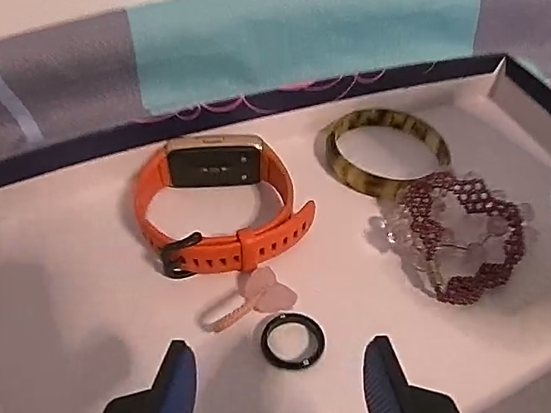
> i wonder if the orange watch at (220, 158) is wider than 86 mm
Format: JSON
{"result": false}
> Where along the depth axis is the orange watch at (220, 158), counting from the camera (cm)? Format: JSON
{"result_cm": 21.6}
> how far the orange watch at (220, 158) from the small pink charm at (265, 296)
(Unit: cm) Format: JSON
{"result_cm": 6.6}
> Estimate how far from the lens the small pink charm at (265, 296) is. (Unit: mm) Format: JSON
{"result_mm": 184}
